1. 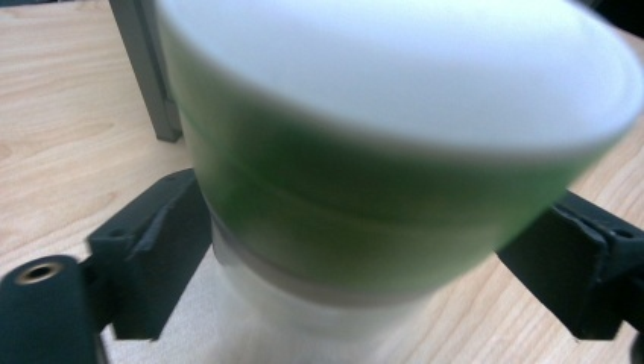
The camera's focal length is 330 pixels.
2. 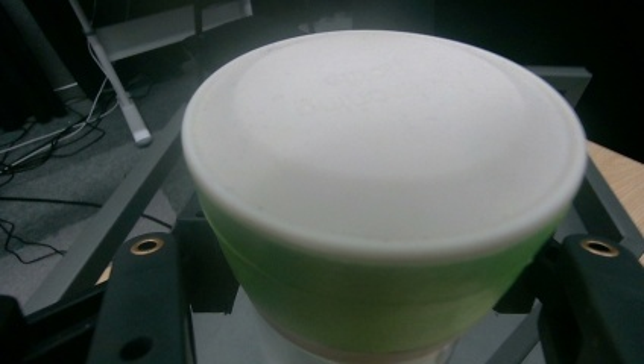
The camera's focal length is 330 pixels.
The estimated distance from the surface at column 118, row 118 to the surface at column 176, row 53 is 527 mm.
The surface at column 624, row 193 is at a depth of 357 mm.
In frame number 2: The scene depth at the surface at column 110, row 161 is 1404 mm.
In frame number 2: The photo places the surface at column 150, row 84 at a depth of 1761 mm.
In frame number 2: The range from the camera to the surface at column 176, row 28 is 1588 mm.
